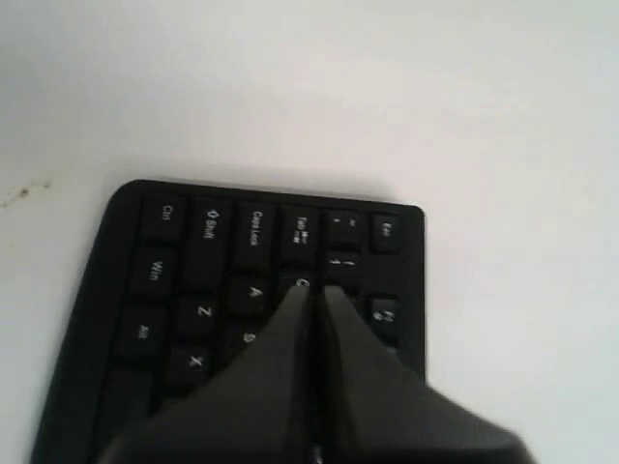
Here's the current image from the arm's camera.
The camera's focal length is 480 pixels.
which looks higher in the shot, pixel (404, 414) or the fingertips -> In the shot, the fingertips appear higher than pixel (404, 414).
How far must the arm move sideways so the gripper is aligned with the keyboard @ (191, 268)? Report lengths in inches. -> The arm's lateral step to align the jaws with the keyboard @ (191, 268) is 1.9 in left.
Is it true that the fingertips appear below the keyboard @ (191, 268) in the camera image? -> Yes.
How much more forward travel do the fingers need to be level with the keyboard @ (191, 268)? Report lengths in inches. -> In the gripper's forward direction, the gap from the tips to the keyboard @ (191, 268) measures 2.9 in.
